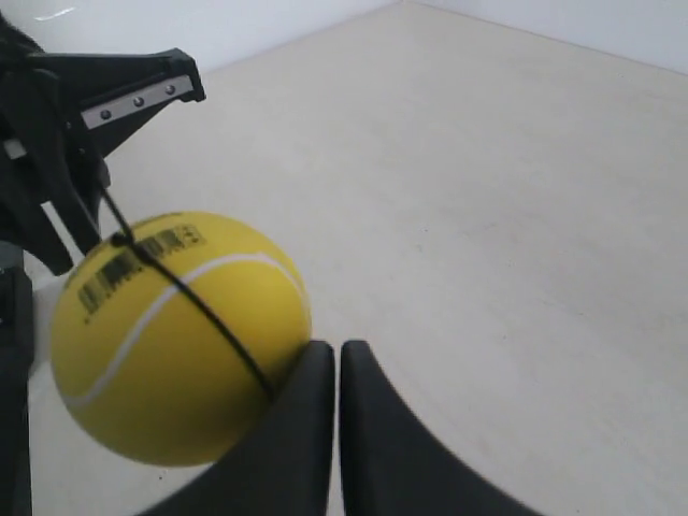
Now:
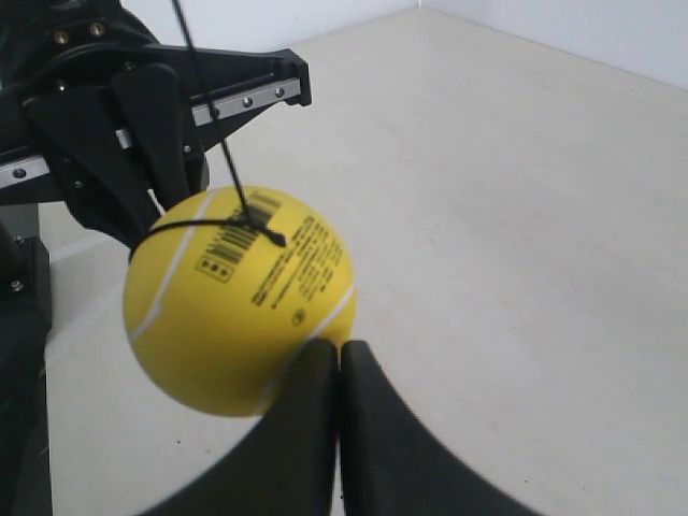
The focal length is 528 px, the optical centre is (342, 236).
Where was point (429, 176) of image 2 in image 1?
[414, 179]
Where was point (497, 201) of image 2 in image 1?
[483, 201]
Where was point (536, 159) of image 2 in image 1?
[523, 154]
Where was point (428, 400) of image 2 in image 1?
hidden
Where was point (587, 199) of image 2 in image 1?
[576, 193]
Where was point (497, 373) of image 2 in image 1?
[484, 385]
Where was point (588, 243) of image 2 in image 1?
[577, 240]
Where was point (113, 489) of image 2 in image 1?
out of view
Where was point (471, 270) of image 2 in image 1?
[457, 275]
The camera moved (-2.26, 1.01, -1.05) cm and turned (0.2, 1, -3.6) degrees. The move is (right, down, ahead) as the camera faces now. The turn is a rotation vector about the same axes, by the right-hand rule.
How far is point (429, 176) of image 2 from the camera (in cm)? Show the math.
Same point in image 1: (414, 179)
Lens distortion: small
Without the rotation = (414, 179) rotated by (-0.2, -1, 3.6) degrees = (408, 185)
Disparity in x = 408 - 429 = -21 px
Pixels from centre = 408 - 342 = 66 px
Depth = (focal length * move right - pixels from centre * move ahead) / disparity = (528 * (-2.26) - 66 * (-1.05)) / (-21) = (-1193.28 - (-69.3)) / (-21) = -1123.98 / (-21) = 53.5 cm
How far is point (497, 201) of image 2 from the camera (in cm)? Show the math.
Same point in image 1: (483, 201)
Lens distortion: small
Without the rotation = (483, 201) rotated by (-0.2, -1, 3.6) degrees = (475, 212)
Disparity in x = 475 - 497 = -22 px
Pixels from centre = 475 - 342 = 133 px
Depth = (focal length * move right - pixels from centre * move ahead) / disparity = (528 * (-2.26) - 133 * (-1.05)) / (-22) = (-1193.28 - (-139.65)) / (-22) = -1053.63 / (-22) = 47.9 cm
